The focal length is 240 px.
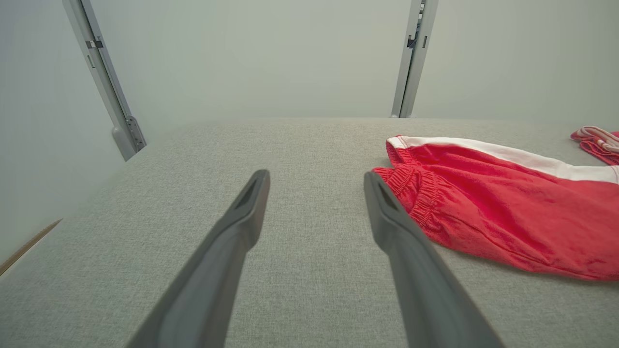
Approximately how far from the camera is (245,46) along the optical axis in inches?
30.00

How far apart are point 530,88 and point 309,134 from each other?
0.902 m

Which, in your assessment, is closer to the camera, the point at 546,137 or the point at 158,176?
the point at 158,176

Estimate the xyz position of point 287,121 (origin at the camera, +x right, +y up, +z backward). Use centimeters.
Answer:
(-4.5, 9.4, -48.9)

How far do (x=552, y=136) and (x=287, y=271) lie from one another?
1.799 ft

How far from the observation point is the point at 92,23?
27.57 inches

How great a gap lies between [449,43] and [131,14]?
100.0 cm

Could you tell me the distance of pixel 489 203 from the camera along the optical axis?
23.4cm

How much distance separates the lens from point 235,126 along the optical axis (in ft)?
1.540

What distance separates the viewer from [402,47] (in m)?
0.758

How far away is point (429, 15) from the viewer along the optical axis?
70.1 cm

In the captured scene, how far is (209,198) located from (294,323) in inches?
6.78

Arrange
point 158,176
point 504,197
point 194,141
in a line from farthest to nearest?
point 194,141
point 158,176
point 504,197

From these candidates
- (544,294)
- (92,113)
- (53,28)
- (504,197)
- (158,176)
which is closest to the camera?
(544,294)

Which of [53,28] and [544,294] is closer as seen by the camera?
[544,294]

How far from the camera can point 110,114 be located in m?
0.751

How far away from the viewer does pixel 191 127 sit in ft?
1.592

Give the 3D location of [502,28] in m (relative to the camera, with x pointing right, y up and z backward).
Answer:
(0.603, 0.433, -0.709)

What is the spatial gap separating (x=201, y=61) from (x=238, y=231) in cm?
86.9

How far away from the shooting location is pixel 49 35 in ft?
1.735

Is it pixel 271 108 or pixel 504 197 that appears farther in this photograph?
pixel 271 108

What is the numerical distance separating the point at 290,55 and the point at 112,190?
25.28 inches

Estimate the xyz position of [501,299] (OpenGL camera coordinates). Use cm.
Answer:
(15.9, -11.0, -18.8)
